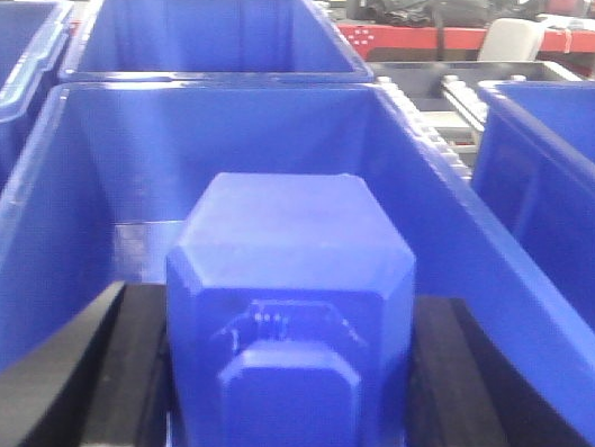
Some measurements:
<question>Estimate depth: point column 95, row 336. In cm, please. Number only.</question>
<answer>9.0</answer>
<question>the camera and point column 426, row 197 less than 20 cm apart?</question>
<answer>no</answer>
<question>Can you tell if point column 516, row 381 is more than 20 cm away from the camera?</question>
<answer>no</answer>
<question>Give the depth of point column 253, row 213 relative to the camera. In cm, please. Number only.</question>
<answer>10.6</answer>
